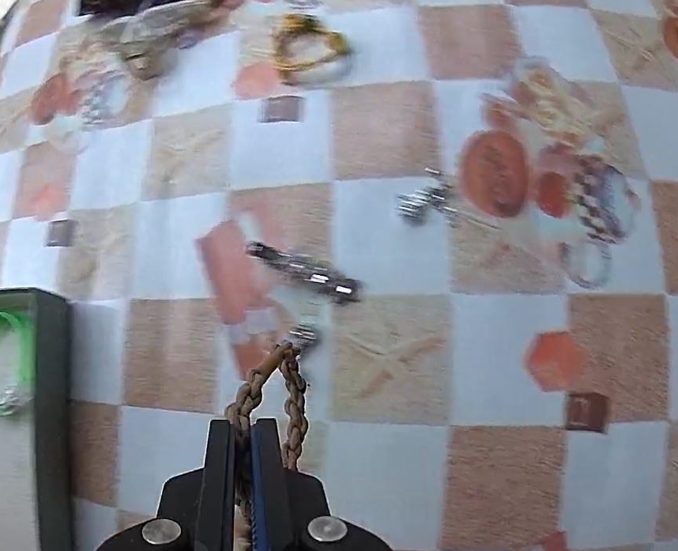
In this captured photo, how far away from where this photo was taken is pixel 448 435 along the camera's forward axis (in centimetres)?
23.5

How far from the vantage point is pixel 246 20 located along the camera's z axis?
0.323 m

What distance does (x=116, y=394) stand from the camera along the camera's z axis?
27.1 centimetres

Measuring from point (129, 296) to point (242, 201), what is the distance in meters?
0.093

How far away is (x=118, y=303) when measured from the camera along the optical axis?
28.5 centimetres

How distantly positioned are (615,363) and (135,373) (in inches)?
10.91

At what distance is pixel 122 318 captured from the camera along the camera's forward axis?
0.282 meters

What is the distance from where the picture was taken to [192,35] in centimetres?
33.0

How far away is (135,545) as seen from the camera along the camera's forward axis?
61mm

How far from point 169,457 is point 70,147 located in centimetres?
24.4

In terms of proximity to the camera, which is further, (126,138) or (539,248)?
(126,138)

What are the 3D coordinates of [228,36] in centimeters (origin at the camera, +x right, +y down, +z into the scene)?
(-7.3, -17.8, 32.3)

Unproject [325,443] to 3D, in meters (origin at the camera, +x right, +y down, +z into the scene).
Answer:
(-0.005, 0.087, 0.245)

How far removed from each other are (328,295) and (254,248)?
1.91 inches

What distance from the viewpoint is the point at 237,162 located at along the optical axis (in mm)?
294

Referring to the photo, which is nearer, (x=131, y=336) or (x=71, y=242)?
(x=131, y=336)

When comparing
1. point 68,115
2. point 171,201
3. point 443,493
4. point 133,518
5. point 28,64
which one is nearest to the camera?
point 443,493
